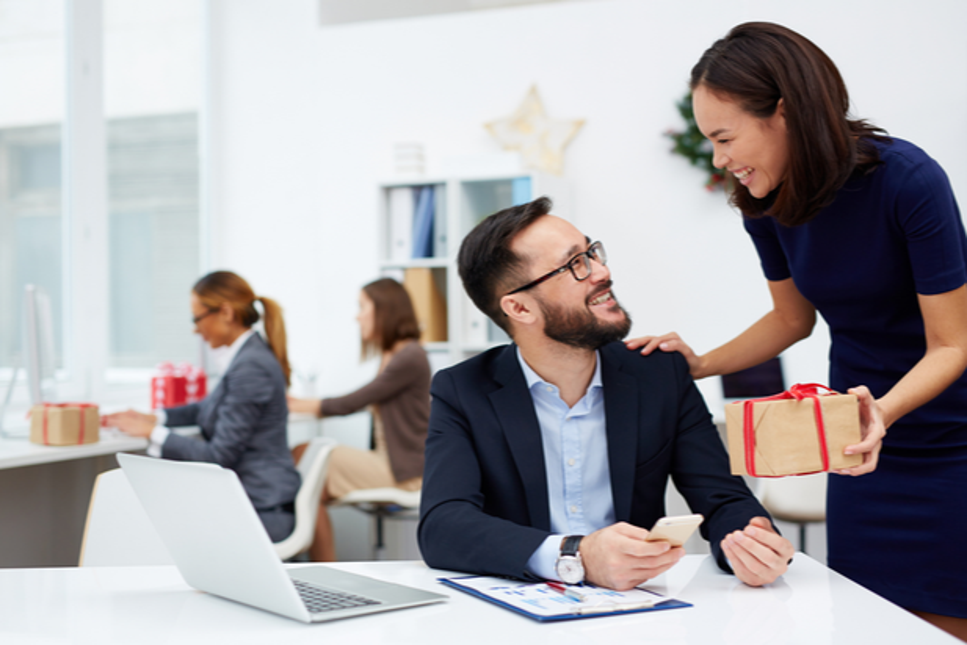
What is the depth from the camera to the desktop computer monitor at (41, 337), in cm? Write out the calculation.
Edge pixels: (31, 283), (39, 403)
Real size across the view ≈ 38.2 cm
Size in the image = √((39 − 31)² + (403 − 283)²) = 120 px
Focal length ≈ 880 px
Distance = focal length × real size / size in the image = 880 × 38.2 / 120 = 280.1 cm
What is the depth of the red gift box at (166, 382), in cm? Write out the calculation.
Edge pixels: (168, 361), (168, 407)
Real size across the view ≈ 19.3 cm
Size in the image = 407 − 361 = 46 px
Distance = focal length × real size / size in the image = 880 × 19.3 / 46 = 369.2 cm
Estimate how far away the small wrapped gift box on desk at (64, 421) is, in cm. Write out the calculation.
Edge pixels: (30, 423), (99, 423)
Real size across the view ≈ 21.0 cm
Size in the image = 99 − 30 = 69 px
Distance = focal length × real size / size in the image = 880 × 21.0 / 69 = 267.8 cm
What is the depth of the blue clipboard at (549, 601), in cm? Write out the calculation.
Edge pixels: (446, 585), (689, 603)
Real size across the view ≈ 30.2 cm
Size in the image = √((689 − 446)² + (603 − 585)²) = 244 px
Distance = focal length × real size / size in the image = 880 × 30.2 / 244 = 108.9 cm
